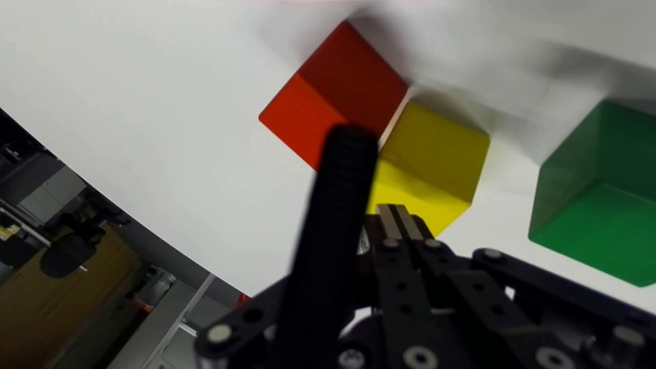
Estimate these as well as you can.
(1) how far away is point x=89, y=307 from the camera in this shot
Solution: 5.31 m
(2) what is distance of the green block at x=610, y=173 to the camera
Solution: 0.13 m
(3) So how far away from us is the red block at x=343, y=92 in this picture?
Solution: 0.17 m
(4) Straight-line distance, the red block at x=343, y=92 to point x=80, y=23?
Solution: 0.27 m
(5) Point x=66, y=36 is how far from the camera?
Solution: 0.33 m
